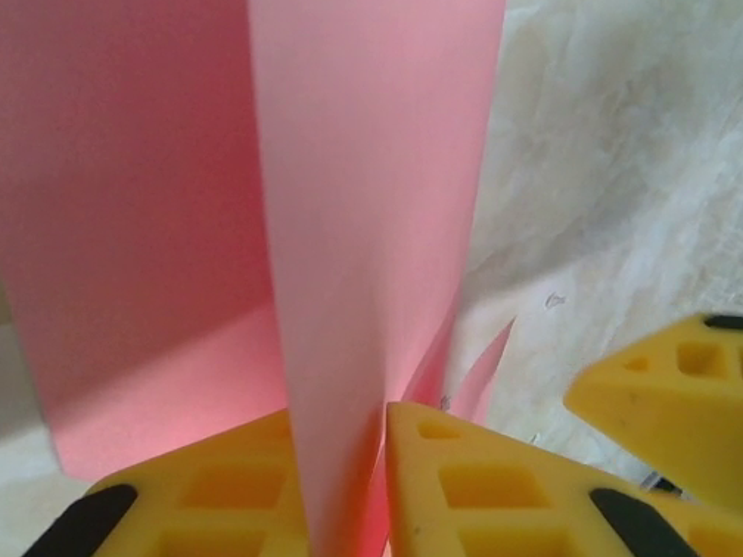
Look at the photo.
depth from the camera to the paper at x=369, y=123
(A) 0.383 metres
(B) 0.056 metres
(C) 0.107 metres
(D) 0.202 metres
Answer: (C)
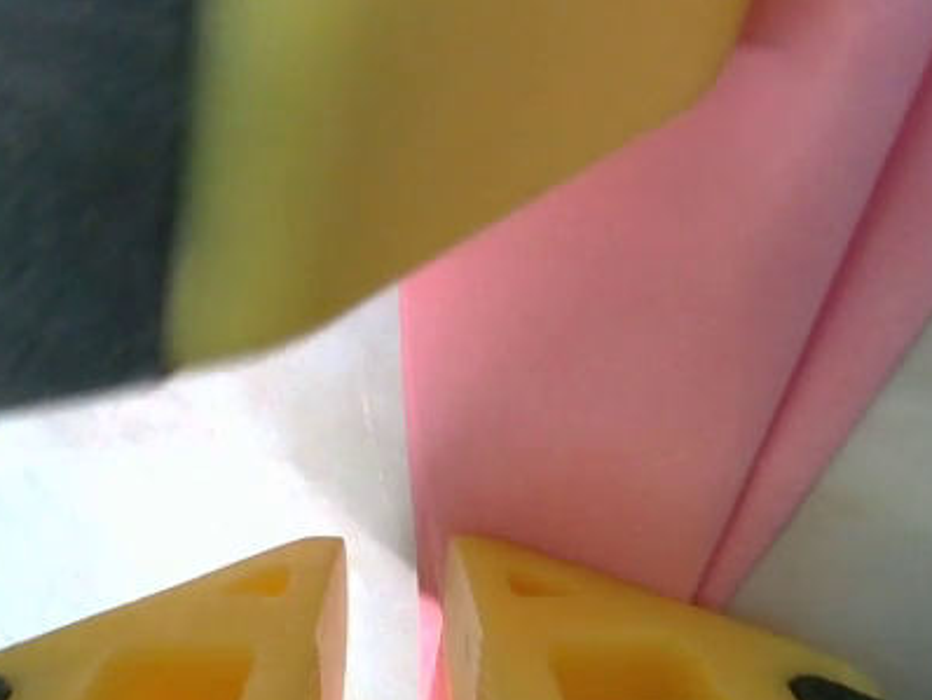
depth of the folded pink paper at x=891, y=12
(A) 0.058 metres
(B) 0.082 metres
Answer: (A)
